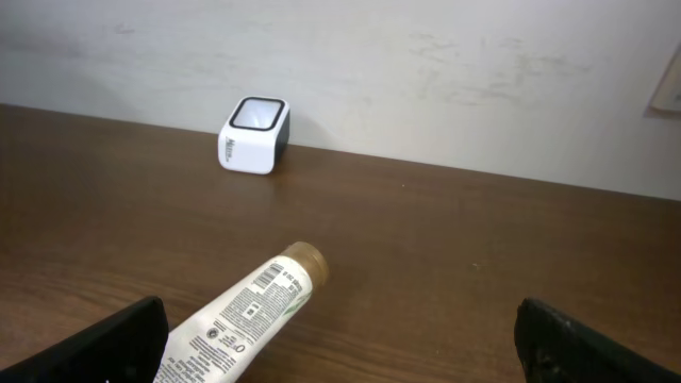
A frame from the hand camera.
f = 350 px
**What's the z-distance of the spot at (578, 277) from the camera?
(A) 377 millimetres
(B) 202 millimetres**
(A)

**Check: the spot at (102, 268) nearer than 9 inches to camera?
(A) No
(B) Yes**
(A)

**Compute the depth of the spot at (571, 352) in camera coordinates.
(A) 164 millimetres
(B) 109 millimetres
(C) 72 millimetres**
(C)

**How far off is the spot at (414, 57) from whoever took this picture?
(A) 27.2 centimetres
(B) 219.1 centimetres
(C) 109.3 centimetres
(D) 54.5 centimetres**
(D)

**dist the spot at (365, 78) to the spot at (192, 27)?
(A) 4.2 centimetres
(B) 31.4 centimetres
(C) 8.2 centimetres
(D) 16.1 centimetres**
(B)

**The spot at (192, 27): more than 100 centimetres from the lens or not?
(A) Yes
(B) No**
(B)

